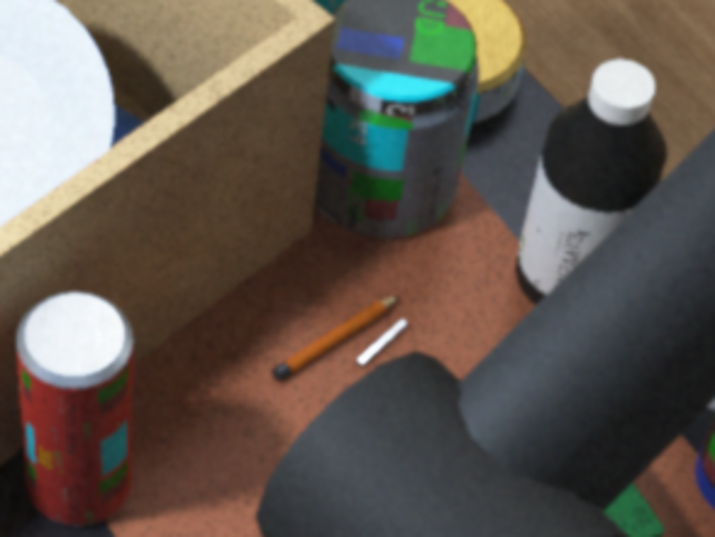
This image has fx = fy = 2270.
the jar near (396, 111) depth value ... 46 inches
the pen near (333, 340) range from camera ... 47 inches
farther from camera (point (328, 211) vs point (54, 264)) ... point (328, 211)
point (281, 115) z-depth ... 45 inches
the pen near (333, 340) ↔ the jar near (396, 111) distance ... 5 inches
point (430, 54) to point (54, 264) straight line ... 9 inches
